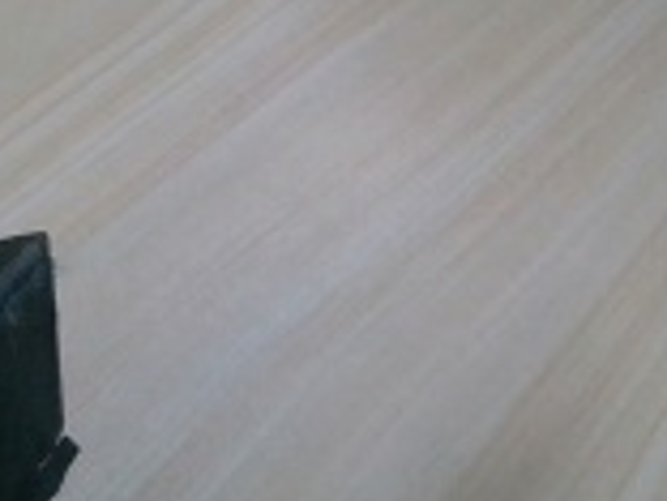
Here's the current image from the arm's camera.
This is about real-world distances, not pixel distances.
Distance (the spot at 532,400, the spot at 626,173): 0.06 m.
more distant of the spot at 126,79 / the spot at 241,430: The spot at 126,79.
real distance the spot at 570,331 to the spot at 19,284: 0.12 m.
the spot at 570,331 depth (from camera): 0.18 m.
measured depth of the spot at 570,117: 0.21 m.
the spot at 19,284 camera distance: 0.09 m.
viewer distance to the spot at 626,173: 0.20 m.
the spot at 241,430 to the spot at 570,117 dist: 0.11 m.
